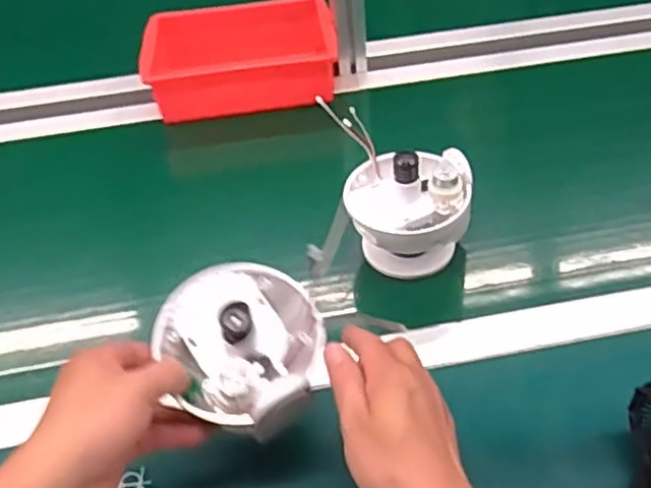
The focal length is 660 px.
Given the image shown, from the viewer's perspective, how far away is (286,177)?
2.929ft

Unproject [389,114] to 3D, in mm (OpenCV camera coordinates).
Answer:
(89, -181, 907)

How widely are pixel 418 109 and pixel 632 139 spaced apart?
0.918ft

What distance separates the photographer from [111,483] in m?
0.41

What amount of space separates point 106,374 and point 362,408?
0.16 m

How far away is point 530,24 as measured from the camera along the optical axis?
3.151 ft

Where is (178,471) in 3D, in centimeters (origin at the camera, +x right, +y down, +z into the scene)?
(-11.4, 17.8, 52.6)

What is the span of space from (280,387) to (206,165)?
538mm

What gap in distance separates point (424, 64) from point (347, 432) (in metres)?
0.64

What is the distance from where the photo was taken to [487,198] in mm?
856

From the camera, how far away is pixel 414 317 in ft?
2.24

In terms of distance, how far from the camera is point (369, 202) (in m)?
0.61

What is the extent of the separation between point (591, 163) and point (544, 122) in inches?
3.29

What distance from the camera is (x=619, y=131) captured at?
0.80m

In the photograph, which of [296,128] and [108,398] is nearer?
[108,398]

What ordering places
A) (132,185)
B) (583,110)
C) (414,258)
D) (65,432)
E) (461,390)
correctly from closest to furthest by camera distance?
(65,432) < (461,390) < (414,258) < (583,110) < (132,185)

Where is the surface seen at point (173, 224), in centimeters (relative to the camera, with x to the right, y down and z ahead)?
(-21.4, -2.8, 94.2)

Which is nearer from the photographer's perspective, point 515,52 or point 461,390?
point 461,390

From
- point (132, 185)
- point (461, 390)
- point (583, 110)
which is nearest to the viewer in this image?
point (461, 390)

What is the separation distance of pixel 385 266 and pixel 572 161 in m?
0.34

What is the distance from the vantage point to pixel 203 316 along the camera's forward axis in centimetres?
48.8

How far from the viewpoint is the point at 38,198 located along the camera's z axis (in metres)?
0.96

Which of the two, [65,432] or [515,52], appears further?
[515,52]
